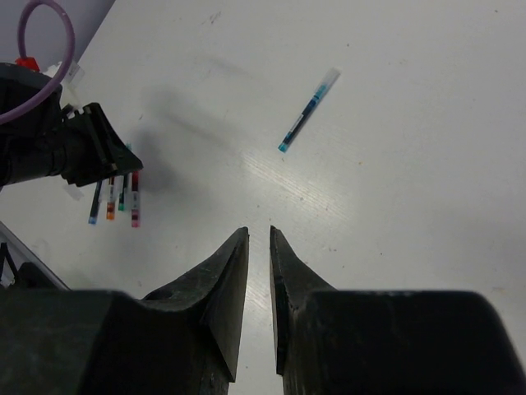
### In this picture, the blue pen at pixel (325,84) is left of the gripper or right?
right

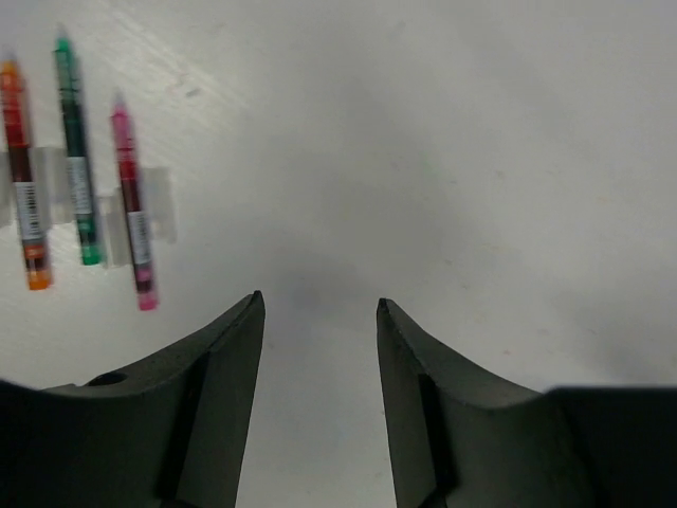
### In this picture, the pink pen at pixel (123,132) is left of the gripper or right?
left

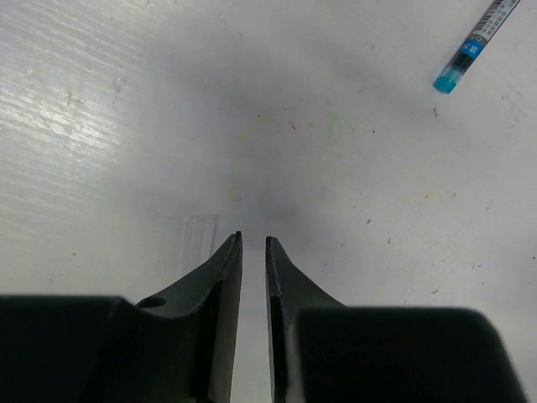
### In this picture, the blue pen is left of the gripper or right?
right

